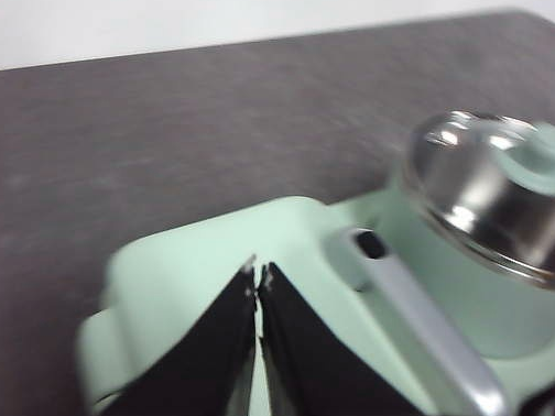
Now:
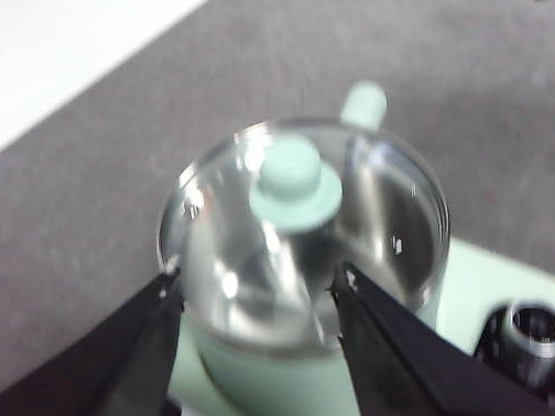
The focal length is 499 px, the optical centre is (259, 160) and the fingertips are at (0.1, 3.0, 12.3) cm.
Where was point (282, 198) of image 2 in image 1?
[526, 163]
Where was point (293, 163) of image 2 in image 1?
out of view
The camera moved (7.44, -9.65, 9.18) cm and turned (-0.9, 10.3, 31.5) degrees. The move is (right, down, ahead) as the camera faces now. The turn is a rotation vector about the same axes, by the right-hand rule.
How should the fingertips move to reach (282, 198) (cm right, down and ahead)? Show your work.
Match in image 1: (526, 163)
Lens distortion: small
With the camera's turn undone = (526, 163) rotated by (0.9, -10.3, -31.5) degrees = (388, 48)
Disparity in y = 48 − 198 = -150 px
Pixels from centre = 48 − 160 = -112 px
Depth = (focal length × move down − pixels from centre × move ahead) / disparity = (499 × (-9.65) − (-112) × 9.18) / (-150) = (-4815.35 − (-1028.16)) / (-150) = -3787.19 / (-150) = 25.2 cm
Right of the camera = (x − centre x) × depth / focal length = (282 − 259) × 25.2 / 499 = 1.2 cm
Down from the camera = (y − centre y) × depth / focal length = (198 − 160) × 25.2 / 499 = 1.9 cm
Offset = (right, down, depth) − fingertips = (1.2, 1.9, 25.2) − (0.1, 3.0, 12.3) = (1.1, -1.1, 12.9) cm
Is that point where the fingertips would close? no
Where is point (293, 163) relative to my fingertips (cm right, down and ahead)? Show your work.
Match in image 1: out of view, so can't triangulate
Depth by eye ≈ 24.6 cm
Right of the camera = (x − centre x) × depth / focal length = (293 − 259) × 24.6 / 499 = 1.7 cm
Down from the camera = (y − centre y) × depth / focal length = (163 − 160) × 24.6 / 499 = 0.1 cm
Offset = (right, down, depth) − fingertips = (1.7, 0.1, 24.6) − (0.1, 3.0, 12.3) = (1.6, -2.9, 12.3) cm
Is that point where the fingertips would close? no
